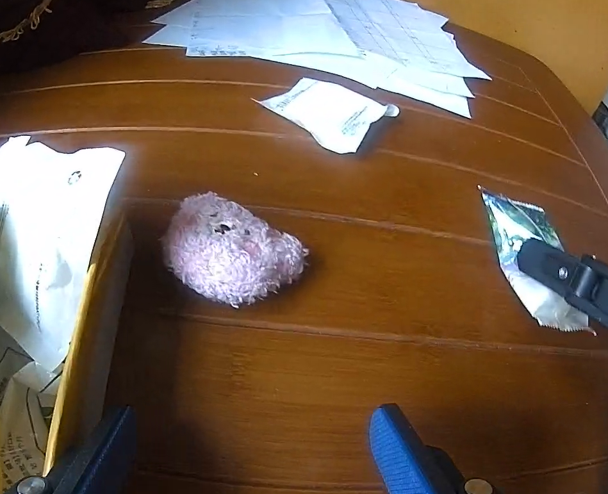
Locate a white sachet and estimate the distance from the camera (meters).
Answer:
[324, 114], 0.249 meters

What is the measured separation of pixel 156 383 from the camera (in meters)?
0.138

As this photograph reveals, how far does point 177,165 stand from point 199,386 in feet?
0.414

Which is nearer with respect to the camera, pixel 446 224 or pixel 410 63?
pixel 446 224

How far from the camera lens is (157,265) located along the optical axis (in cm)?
17.0

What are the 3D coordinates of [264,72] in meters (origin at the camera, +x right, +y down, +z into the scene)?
(-0.027, -0.139, 0.289)

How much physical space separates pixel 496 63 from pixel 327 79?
27.2cm

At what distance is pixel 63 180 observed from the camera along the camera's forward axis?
12.4 centimetres

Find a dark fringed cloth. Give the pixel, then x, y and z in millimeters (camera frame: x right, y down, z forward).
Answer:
(36, 13), at (-240, -238, 263)

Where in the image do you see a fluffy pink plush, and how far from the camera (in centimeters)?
[234, 258], 14.3 centimeters

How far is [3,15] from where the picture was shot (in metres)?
0.245

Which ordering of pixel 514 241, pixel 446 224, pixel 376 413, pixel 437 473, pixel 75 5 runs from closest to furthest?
pixel 437 473 → pixel 376 413 → pixel 514 241 → pixel 446 224 → pixel 75 5

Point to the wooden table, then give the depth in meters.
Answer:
(324, 373), 0.153 meters

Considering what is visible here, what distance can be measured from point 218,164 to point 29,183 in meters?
0.109

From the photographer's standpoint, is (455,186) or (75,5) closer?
(455,186)

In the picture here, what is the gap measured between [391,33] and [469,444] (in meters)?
0.397

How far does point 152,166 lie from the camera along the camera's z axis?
209mm

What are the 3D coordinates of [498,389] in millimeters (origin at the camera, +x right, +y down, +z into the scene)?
(94, 63, 161)

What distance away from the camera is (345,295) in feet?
0.579

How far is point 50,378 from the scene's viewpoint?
11.3 cm

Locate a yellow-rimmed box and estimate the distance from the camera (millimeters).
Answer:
(86,322), 111 millimeters

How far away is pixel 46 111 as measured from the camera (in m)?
0.235
